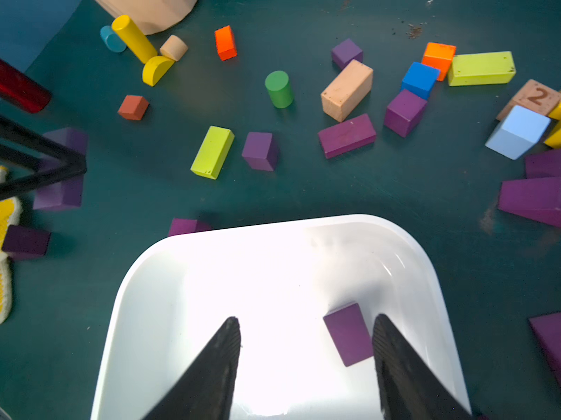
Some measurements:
(1) Estimate the left/right move needed to align the gripper with the storage bin at (220, 261).
1) right: 8.6 cm 2) left: 8.6 cm
Solution: 2
(2) how far forward must the claw go to be level with the storage bin at (220, 261)
1) 13.1 cm 2) 23.0 cm
Solution: 1
